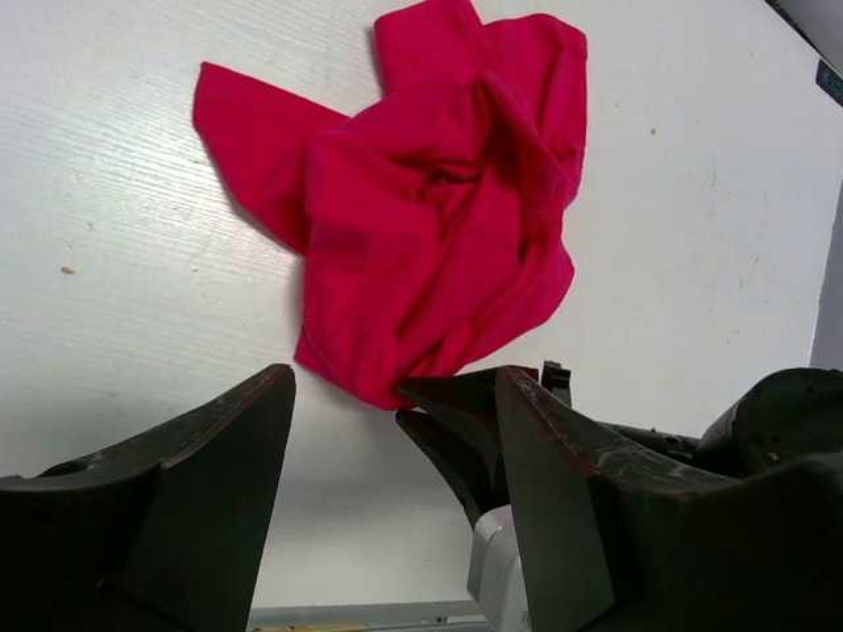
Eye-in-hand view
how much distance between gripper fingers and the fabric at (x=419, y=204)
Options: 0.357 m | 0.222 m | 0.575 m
0.222 m
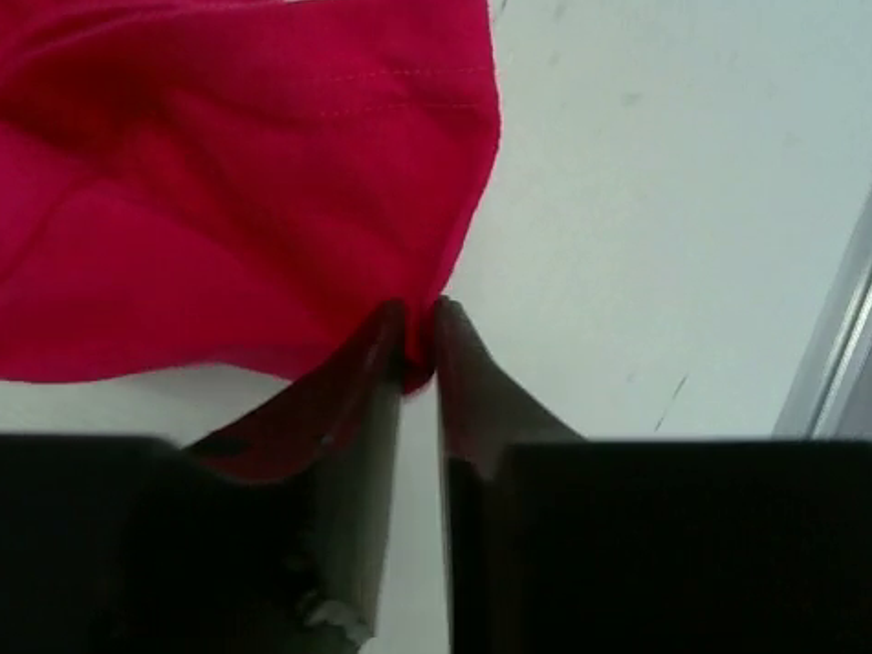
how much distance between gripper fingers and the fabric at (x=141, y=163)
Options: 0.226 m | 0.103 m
0.103 m
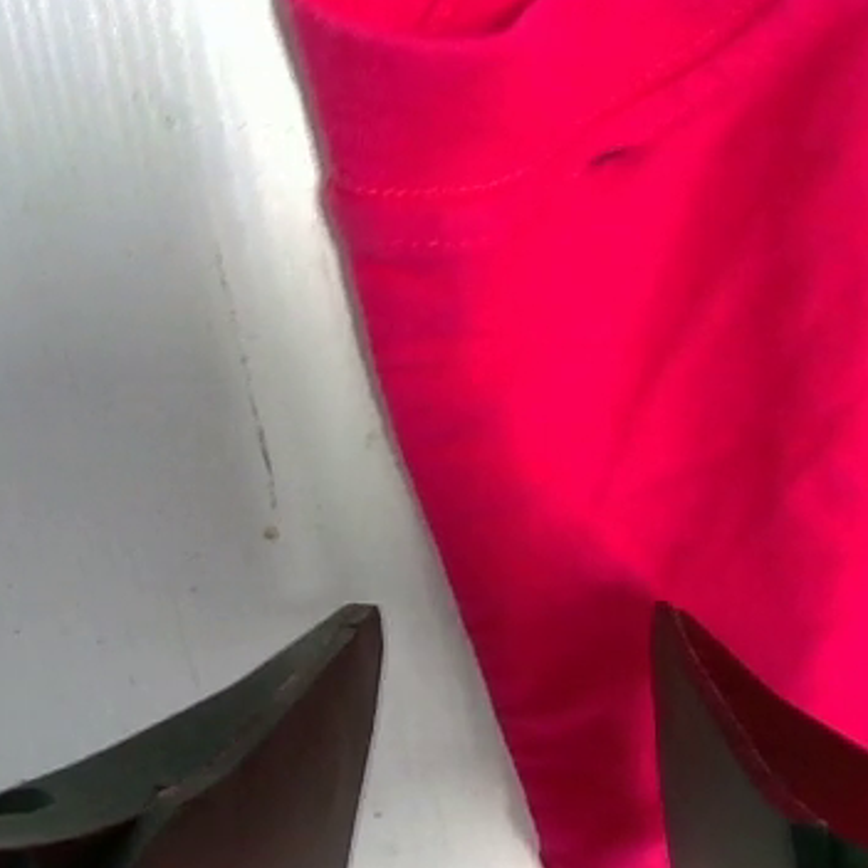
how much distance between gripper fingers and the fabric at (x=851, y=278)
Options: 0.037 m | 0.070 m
0.070 m
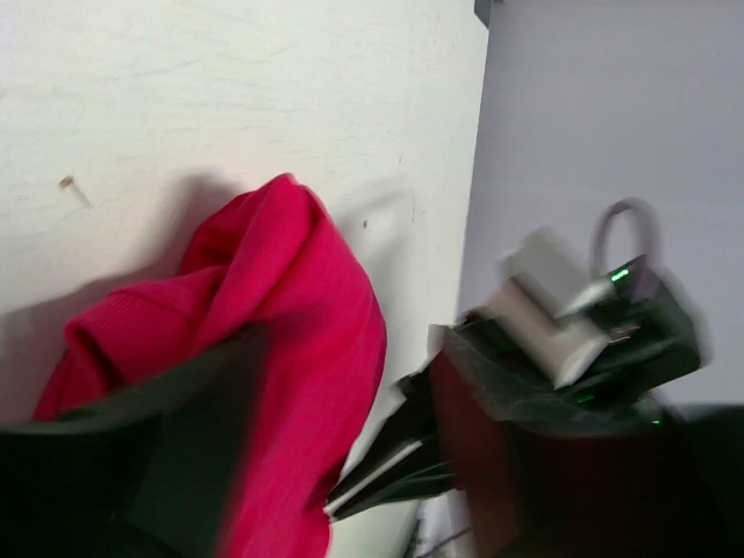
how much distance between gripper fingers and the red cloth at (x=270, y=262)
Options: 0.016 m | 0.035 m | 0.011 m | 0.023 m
0.035 m
